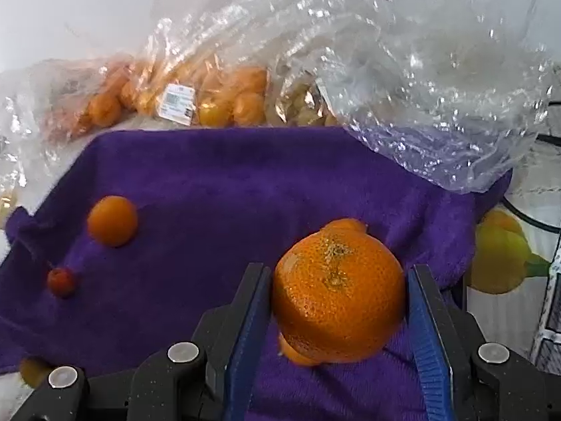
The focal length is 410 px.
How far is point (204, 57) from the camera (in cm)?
39.7
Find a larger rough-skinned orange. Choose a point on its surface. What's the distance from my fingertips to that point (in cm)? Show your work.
Where the fingertips would meet: at (341, 284), depth: about 12.9 cm
Larger rough-skinned orange: at (339, 283), depth: about 10.8 cm
Forward = object depth - fingertip depth = 10.8 - 12.9 = -2.1 cm
Right of the fingertips: about -0.1 cm
Down from the fingertips: about -0.6 cm
Distance = sqrt(forward^2 + right^2 + down^2) = sqrt((-2.1)^2 + (-0.1)^2 + (-0.6)^2) = 2.2 cm
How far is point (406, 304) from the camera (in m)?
0.115
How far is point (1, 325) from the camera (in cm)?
19.5
